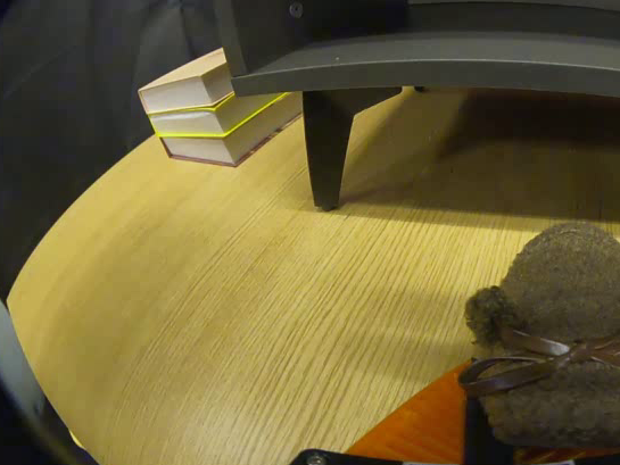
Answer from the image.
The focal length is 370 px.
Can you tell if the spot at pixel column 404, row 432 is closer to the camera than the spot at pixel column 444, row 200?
Yes.
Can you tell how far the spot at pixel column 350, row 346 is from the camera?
Close to 17.9 cm.
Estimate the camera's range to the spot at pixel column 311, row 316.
Estimated at 20.1 cm.
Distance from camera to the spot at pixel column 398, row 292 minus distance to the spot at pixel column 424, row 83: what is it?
Something like 4.4 cm.
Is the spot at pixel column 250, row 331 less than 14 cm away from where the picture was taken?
No.
